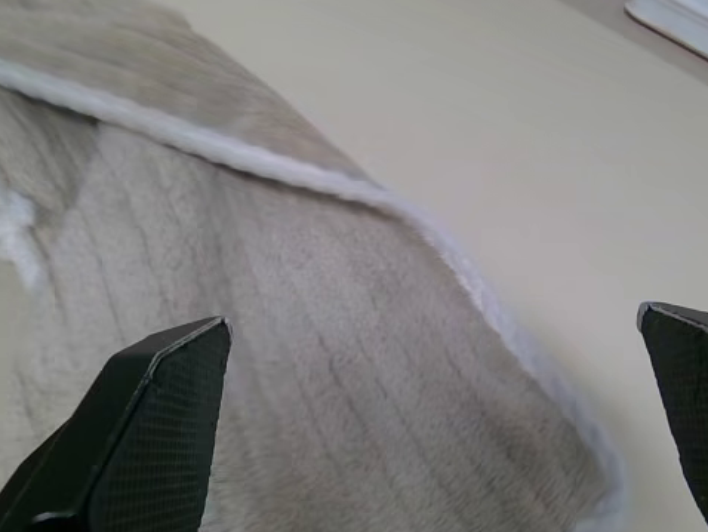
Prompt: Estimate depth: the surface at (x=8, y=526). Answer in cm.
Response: 5.5cm

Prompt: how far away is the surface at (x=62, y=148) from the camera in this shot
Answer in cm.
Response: 22.2cm

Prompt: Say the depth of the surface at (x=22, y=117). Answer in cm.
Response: 23.1cm

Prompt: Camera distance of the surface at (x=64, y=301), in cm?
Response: 17.7cm

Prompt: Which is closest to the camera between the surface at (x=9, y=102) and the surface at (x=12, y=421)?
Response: the surface at (x=12, y=421)

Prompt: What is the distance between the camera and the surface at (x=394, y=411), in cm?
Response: 16.4cm

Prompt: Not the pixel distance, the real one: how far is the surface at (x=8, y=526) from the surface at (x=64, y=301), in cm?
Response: 13.5cm

